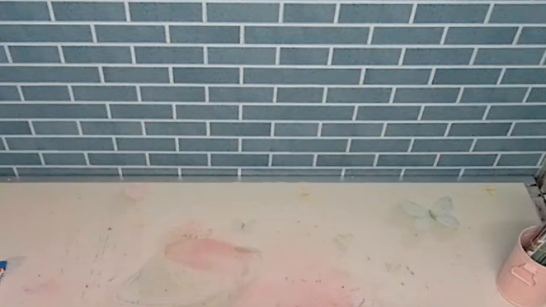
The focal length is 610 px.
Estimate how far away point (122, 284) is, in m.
1.072
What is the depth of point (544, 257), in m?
1.002
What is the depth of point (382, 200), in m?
1.218
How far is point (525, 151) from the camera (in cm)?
122.8
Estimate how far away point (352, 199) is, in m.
1.220
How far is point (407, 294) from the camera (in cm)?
107.3
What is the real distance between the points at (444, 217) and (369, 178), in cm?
17.5
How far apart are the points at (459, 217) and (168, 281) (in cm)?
58.2
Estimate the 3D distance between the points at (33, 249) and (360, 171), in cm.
66.9
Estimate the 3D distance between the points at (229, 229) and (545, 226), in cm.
54.1
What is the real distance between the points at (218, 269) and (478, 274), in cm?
47.2
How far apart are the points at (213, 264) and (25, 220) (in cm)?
38.1
